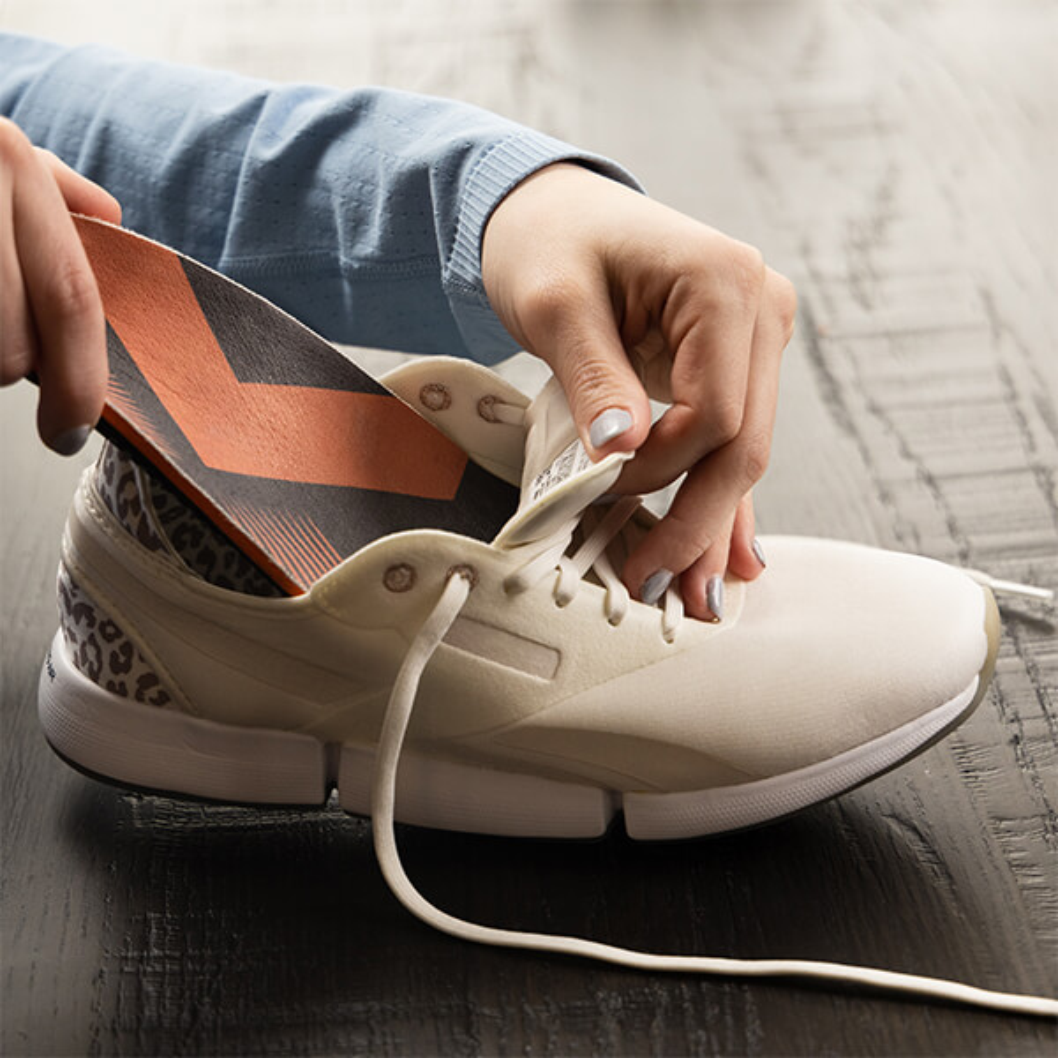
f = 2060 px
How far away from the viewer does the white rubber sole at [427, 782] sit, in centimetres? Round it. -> 57 centimetres
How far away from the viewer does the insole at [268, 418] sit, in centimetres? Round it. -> 61 centimetres
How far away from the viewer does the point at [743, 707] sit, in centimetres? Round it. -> 57 centimetres
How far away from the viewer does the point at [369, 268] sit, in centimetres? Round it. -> 70 centimetres
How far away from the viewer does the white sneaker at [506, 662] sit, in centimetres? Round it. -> 56 centimetres
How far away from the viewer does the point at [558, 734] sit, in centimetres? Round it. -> 57 centimetres
